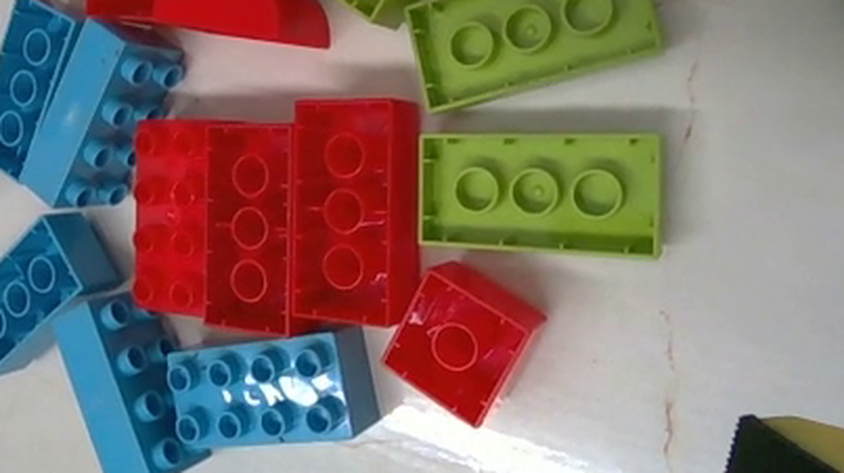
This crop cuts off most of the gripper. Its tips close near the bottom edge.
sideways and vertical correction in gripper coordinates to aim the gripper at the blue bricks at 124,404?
Left: 6.4 centimeters, down: 11.6 centimeters.
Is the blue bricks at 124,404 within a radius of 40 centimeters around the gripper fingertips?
Yes.
